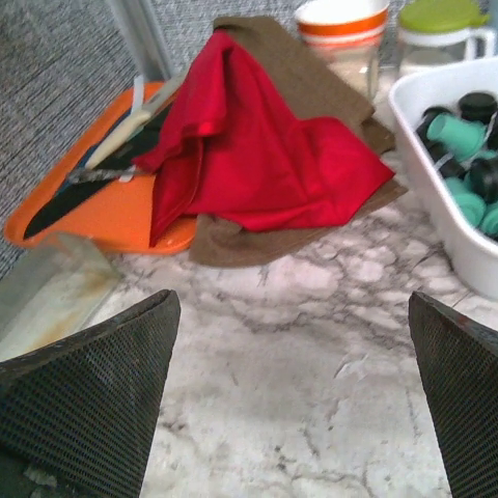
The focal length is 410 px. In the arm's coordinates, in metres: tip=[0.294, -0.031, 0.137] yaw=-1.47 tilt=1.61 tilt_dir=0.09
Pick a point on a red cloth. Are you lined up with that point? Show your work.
Red cloth: at (232, 158)
Going straight down, the gripper lands at: (316, 424)
Gap right in the picture ~ -0.049 m
Gap up in the picture ~ 0.170 m
Picture right, in the arm's axes = (cos(yaw), sin(yaw)) = (cos(-1.47), sin(-1.47)) = (0.101, -0.995)
Picture up, in the arm's axes = (-sin(yaw), cos(yaw)) = (0.995, 0.101)
Move = gap right * picture right + gap up * picture up = -0.049 * (0.101, -0.995) + 0.170 * (0.995, 0.101) = (0.164, 0.066) m
Goal = tip + move = (0.294, -0.031) + (0.164, 0.066) = (0.458, 0.035) m
Distance to move = sqrt(0.164**2 + 0.066**2) = 0.177 m
Lined up (within 0.02 m)? 0.177 >= 0.02, so no
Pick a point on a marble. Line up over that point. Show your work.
Marble: at (295, 398)
Going straight down, the gripper lands at: (316, 424)
Gap right in the picture ~ -0.013 m
Gap up in the picture ~ 0.016 m
Picture right, in the arm's axes = (cos(yaw), sin(yaw)) = (cos(-1.47), sin(-1.47)) = (0.101, -0.995)
Picture up, in the arm's axes = (-sin(yaw), cos(yaw)) = (0.995, 0.101)
Move = gap right * picture right + gap up * picture up = -0.013 * (0.101, -0.995) + 0.016 * (0.995, 0.101) = (0.015, 0.015) m
Goal = tip + move = (0.294, -0.031) + (0.015, 0.015) = (0.309, -0.016) m
Distance to move = sqrt(0.015**2 + 0.015**2) = 0.021 m
Lined up to begin with (within 0.02 m)? 0.021 >= 0.02, so no
